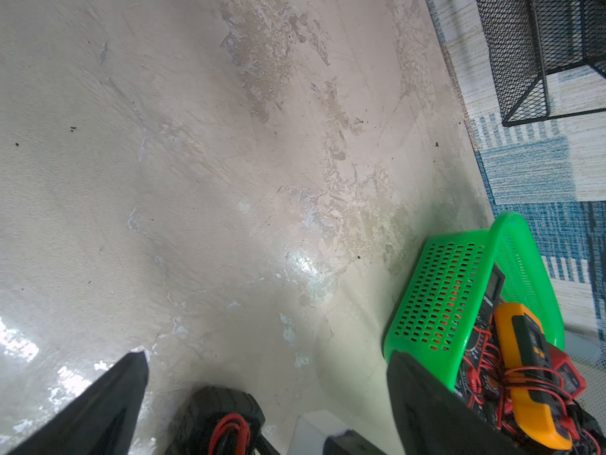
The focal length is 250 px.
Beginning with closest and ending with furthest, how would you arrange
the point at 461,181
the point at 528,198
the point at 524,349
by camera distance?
the point at 524,349 → the point at 461,181 → the point at 528,198

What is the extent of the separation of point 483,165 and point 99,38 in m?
0.612

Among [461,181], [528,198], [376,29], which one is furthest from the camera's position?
[528,198]

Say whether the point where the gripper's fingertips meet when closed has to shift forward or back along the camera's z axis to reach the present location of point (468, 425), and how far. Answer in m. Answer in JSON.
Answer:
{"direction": "back", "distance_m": 0.025}

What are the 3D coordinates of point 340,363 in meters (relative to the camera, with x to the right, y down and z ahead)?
(0.042, 0.151, 0.315)

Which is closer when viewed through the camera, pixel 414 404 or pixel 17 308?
pixel 414 404

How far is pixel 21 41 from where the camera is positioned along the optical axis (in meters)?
0.125

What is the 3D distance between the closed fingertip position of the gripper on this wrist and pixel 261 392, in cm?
18.4

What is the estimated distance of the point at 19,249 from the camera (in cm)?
13.1

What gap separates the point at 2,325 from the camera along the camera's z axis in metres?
0.129

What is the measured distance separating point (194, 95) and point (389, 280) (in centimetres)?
31.7

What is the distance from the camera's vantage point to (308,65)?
0.256 m

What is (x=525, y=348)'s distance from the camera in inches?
13.80

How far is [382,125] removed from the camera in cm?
34.5

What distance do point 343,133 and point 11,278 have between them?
0.996 feet

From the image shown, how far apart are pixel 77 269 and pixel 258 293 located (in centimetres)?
14.1

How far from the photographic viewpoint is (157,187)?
17.7 centimetres

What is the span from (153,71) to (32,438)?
19.8 cm

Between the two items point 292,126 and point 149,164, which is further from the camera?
point 292,126

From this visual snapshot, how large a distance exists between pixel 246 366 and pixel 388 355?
0.201 metres

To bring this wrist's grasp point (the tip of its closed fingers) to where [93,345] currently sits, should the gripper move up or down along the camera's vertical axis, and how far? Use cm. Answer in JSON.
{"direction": "down", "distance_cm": 2.8}

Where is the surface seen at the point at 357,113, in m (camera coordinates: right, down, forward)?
(0.062, -0.127, 0.310)

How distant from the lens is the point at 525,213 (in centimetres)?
56.5

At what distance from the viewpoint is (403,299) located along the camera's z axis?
0.371 m

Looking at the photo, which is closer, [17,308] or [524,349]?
[17,308]

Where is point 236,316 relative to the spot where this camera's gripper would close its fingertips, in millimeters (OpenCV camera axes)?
(-48, 27, 129)

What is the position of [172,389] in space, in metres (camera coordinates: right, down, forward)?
(-0.104, 0.121, 0.193)
